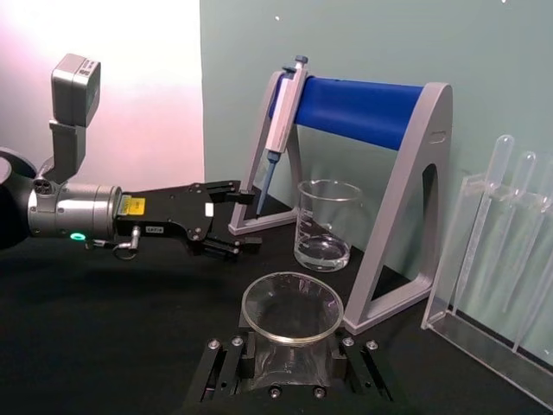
What distance separates the point at <515, 79> from the camera?
(A) 15.7 centimeters
(B) 34.6 centimeters
B
Is it the case that the flask at <290, 307> is closer to the camera than the point at <208, 299>?
(A) Yes
(B) No
A
What distance separates the point at <473, 329> from the camera?
(A) 17.8 centimeters
(B) 39.0 centimeters
(C) 85.8 centimeters
(D) 188.6 centimeters
B
What's the camera's distance to the pipette at <282, 130>?
(A) 25.0 centimeters
(B) 48.7 centimeters
(C) 12.9 centimeters
(D) 94.7 centimeters
B
Is the point at <402, 92> farther from the camera than the point at <352, 64>, or is it the other way around?
(A) the point at <402, 92>
(B) the point at <352, 64>
B
